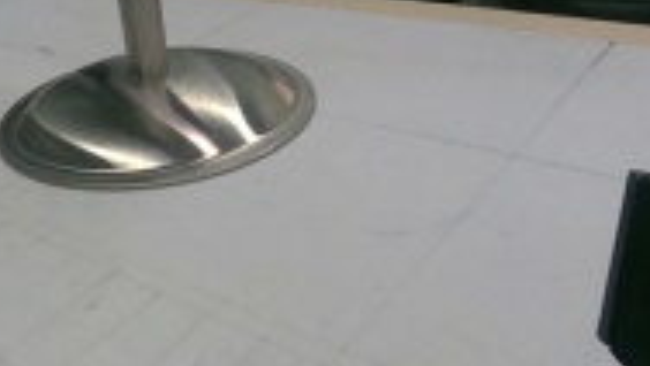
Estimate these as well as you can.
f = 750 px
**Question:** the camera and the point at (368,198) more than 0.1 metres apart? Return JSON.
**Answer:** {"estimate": true}

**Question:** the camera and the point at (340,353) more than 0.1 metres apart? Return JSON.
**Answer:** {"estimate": true}

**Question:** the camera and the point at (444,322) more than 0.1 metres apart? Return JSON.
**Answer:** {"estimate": true}

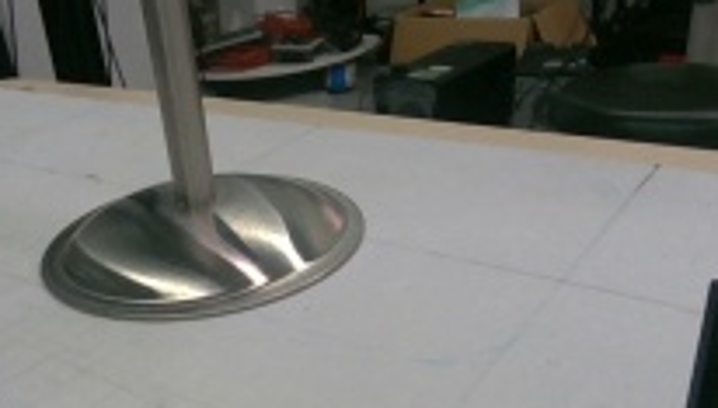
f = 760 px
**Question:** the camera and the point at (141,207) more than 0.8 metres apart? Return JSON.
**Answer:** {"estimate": false}

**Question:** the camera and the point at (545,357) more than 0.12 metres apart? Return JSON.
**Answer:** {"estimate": true}

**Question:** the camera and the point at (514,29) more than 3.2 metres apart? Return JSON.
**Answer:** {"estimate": false}

